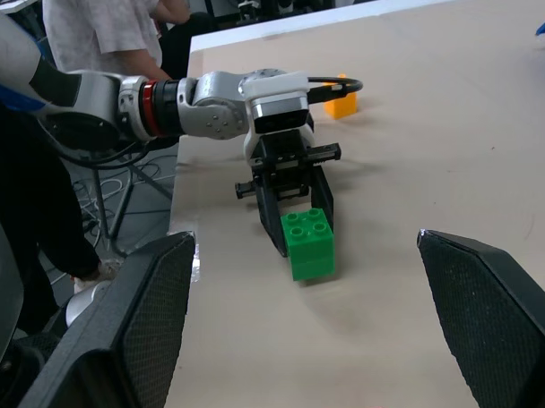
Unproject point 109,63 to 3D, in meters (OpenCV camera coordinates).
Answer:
(-0.455, -0.395, 0.996)

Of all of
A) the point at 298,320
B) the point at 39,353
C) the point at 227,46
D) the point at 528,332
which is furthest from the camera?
the point at 227,46

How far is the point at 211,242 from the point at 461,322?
256 mm

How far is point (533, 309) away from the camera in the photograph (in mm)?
62

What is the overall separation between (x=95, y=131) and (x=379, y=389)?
1.065ft

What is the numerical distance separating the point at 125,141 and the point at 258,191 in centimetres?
16.9

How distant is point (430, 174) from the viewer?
1.107ft

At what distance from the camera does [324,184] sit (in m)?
0.309

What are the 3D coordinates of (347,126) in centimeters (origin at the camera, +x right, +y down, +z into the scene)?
(8.9, -9.2, 42.5)

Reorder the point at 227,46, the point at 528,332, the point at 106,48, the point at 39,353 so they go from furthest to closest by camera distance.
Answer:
the point at 106,48, the point at 227,46, the point at 39,353, the point at 528,332

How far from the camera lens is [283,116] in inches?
10.87

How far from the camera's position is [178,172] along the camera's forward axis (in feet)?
1.359

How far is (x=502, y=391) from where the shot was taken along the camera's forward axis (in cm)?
6.7

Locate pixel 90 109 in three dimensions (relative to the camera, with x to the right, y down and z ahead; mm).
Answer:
(-168, -88, 331)

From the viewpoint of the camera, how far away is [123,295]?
0.066 m

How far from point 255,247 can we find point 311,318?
0.272 feet

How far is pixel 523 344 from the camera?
0.062 m

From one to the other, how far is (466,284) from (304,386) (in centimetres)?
16.3

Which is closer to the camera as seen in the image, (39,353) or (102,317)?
(102,317)

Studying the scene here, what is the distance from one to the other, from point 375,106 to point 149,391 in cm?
44.4

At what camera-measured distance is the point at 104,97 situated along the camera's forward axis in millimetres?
340

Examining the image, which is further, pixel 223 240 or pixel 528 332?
pixel 223 240

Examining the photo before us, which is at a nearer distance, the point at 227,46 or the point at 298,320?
the point at 298,320
